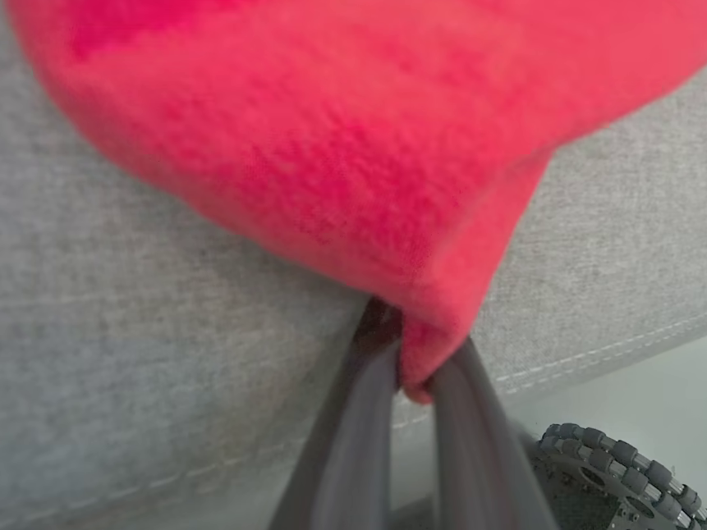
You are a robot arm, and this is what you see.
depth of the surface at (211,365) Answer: 3.1 inches
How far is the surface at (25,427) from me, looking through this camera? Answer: 2.8 inches
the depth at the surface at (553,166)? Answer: 4.0 inches
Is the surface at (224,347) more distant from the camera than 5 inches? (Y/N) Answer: N
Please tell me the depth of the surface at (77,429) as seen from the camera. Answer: 2.9 inches
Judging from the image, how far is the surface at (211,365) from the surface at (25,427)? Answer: 1.2 inches
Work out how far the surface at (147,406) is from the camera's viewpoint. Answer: 3.0 inches
